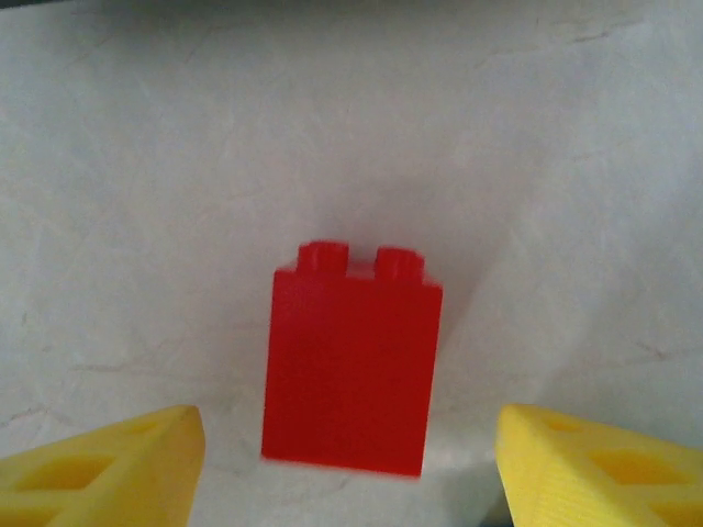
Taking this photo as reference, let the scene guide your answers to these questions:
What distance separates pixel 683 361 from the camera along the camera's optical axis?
4.23 inches

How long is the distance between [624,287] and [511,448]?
2.05 inches

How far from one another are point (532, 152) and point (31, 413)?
152 mm

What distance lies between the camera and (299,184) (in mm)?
109

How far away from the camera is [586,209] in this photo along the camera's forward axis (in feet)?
0.345

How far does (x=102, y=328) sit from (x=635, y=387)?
0.463 ft

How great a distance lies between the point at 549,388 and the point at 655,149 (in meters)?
0.064

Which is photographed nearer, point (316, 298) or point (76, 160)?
point (316, 298)

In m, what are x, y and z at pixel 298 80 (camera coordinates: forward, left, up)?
(0.107, 0.012, 0.046)

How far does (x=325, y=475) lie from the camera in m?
0.117

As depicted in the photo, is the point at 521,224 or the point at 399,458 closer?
the point at 399,458

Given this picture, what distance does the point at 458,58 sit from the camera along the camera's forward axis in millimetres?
104

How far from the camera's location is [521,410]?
0.276ft

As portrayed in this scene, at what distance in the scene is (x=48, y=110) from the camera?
11.2cm

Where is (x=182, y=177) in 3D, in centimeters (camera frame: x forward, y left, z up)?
(11.1, 4.2, 2.3)

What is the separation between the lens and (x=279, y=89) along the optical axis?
0.352 ft

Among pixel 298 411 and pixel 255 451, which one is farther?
pixel 255 451

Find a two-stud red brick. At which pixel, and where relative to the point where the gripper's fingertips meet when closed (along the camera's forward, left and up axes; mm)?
(349,368), offset (-11, 0, 16)
